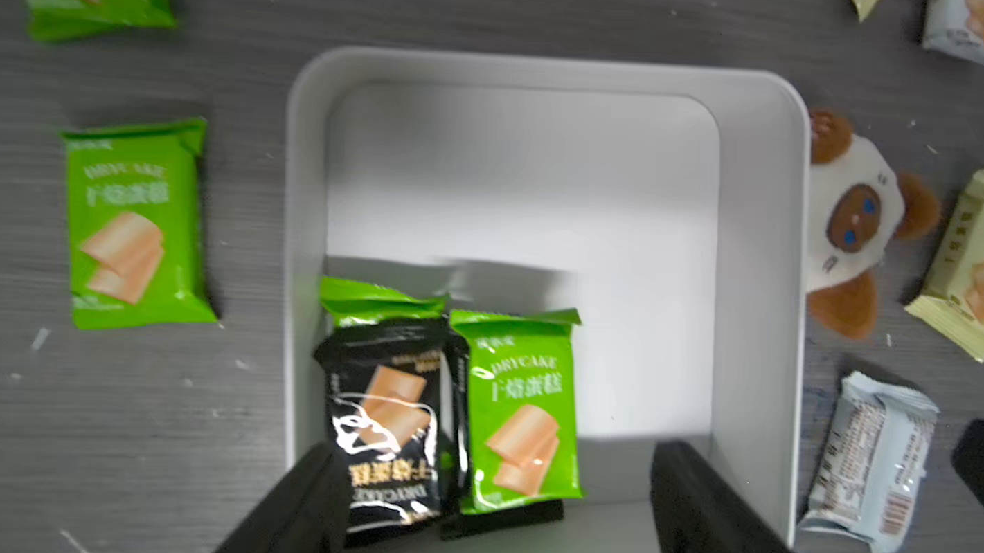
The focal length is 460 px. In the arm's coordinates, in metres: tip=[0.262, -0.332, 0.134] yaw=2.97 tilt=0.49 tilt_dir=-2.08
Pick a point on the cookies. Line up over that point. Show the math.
Cookies: at (389, 426)
Spot straight below the gripper: (445, 354)
Error right in the picture ≈ -0.021 m
Error up in the picture ≈ -0.024 m
Picture right, in the arm's axes = (cos(yaw), sin(yaw)) = (cos(2.97), sin(2.97)) = (-0.985, 0.171)
Picture up, in the arm's axes = (-sin(yaw), cos(yaw)) = (-0.171, -0.985)
Move = error right * picture right + error up * picture up = -0.021 * (-0.985, 0.171) + (-0.024) * (-0.171, -0.985) = (0.025, 0.020) m
Target = tip + move = (0.262, -0.332) + (0.025, 0.020) = (0.287, -0.312) m
Length of the move = sqrt(0.025^2 + 0.020^2) = 0.032 m
Lined up before moving (within 0.02 m)? 0.032 >= 0.02, so no
